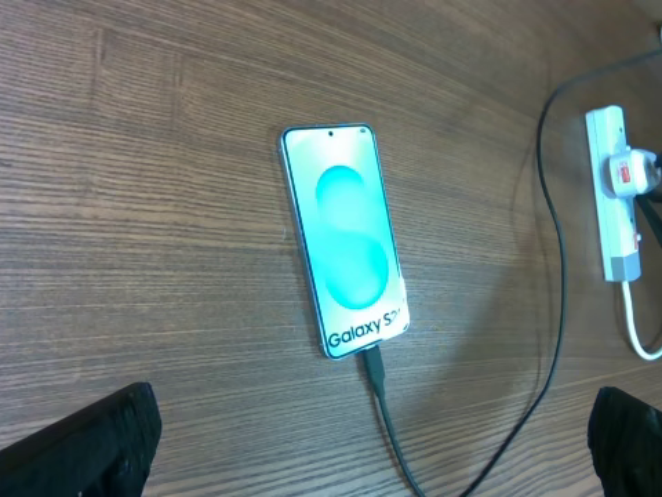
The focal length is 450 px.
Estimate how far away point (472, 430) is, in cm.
36.9
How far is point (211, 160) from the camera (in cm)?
24.5
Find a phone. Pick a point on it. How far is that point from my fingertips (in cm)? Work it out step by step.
Where the fingertips would meet: at (377, 408), depth ≈ 9.5 cm
Phone: at (330, 152), depth ≈ 28.3 cm
Ahead = object depth - fingertip depth = 28.3 - 9.5 = 18.8 cm
Right of the fingertips ≈ -3.2 cm
Down from the fingertips ≈ -9.5 cm
Straight-line distance = sqrt(ahead^2 + right^2 + down^2) = sqrt(18.8^2 + (-3.2)^2 + (-9.5)^2) = 21.3 cm
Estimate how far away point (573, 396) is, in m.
0.473
